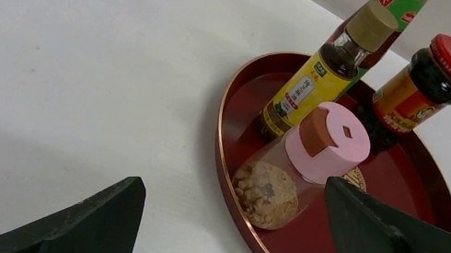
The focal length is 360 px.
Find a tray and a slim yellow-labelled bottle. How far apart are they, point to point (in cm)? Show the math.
Tray: pixel (403, 177), depth ≈ 43.3 cm
Slim yellow-labelled bottle: pixel (328, 73), depth ≈ 28.1 cm
Gap across the image ≈ 15.9 cm
Depth gap = 43.3 - 28.1 = 15.2 cm
Distance = sqrt(gap across the image^2 + depth gap^2) = sqrt(15.9^2 + 15.2^2) = 22.0 cm
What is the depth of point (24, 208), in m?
0.221
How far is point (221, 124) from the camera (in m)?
0.301
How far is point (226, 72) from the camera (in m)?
0.381
